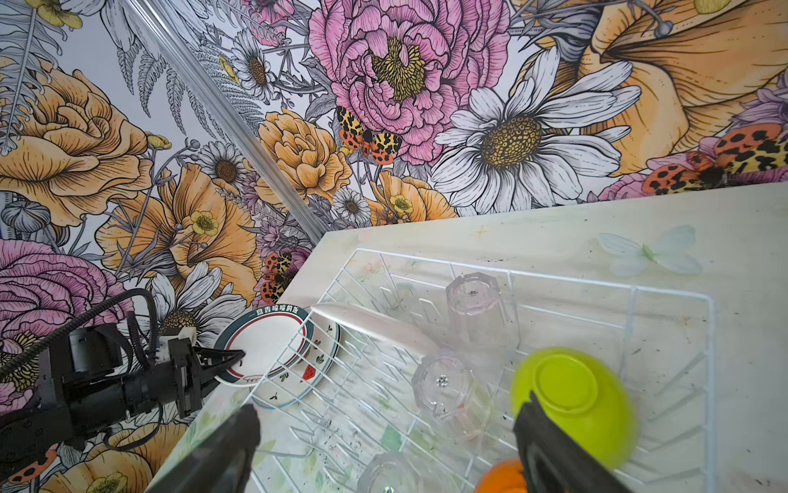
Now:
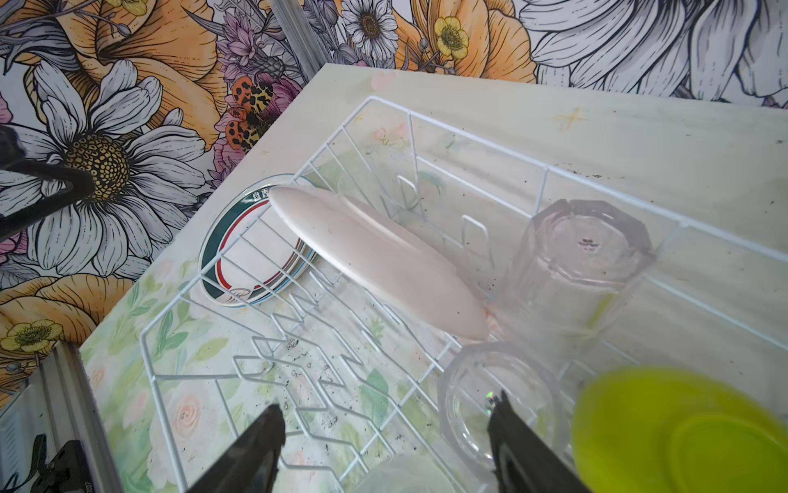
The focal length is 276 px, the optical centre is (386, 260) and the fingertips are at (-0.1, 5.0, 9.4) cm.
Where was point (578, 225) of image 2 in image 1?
[467, 286]
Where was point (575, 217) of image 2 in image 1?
[466, 283]
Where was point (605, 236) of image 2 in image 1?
[480, 287]
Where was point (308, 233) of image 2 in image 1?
[338, 318]
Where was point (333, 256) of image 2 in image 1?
[356, 326]
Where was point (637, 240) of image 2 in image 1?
[493, 285]
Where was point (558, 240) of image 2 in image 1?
[458, 295]
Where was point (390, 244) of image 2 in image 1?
[384, 320]
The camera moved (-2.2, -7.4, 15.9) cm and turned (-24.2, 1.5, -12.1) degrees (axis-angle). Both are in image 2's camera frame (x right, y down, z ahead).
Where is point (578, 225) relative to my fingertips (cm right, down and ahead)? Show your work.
Same point in image 1: (467, 286)
Lens distortion: small
With the camera's turn undone = (467, 286) rotated by (24.2, -1.5, 12.1) degrees = (467, 184)
Shift in x = 467 - 578 = -111 px
Pixels from centre = 467 - 386 = 81 px
Depth = (focal length * move right - pixels from centre * move ahead) / shift = (276 * (-2.2) - 81 * 15.9) / (-111) = (-607.2 - 1287.9) / (-111) = -1895.1 / (-111) = 17.1 cm
Right of the camera = (x - centre x) * depth / focal length = (578 - 386) * 17.1 / 276 = 11.9 cm
Down from the camera = (y - centre y) * depth / focal length = (225 - 260) * 17.1 / 276 = -2.2 cm
Offset = (right, down, depth) - fingertips = (11.9, -2.2, 17.1) - (-0.1, 5.0, 9.4) = (12.0, -7.2, 7.7) cm
Would closing now pinch that exact spot? no
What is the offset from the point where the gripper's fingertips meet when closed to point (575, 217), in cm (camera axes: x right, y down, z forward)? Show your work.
Same point in image 1: (466, 283)
Lens distortion: small
With the camera's turn undone = (466, 283) rotated by (24.2, -1.5, 12.1) degrees = (467, 181)
Shift in x = 467 - 575 = -108 px
Pixels from centre = 467 - 386 = 81 px
Depth = (focal length * move right - pixels from centre * move ahead) / shift = (276 * (-2.2) - 81 * 15.9) / (-108) = (-607.2 - 1287.9) / (-108) = -1895.1 / (-108) = 17.5 cm
Right of the camera = (x - centre x) * depth / focal length = (575 - 386) * 17.5 / 276 = 12.0 cm
Down from the camera = (y - centre y) * depth / focal length = (217 - 260) * 17.5 / 276 = -2.7 cm
Offset = (right, down, depth) - fingertips = (12.0, -2.7, 17.5) - (-0.1, 5.0, 9.4) = (12.1, -7.7, 8.1) cm
Would closing now pinch that exact spot? no
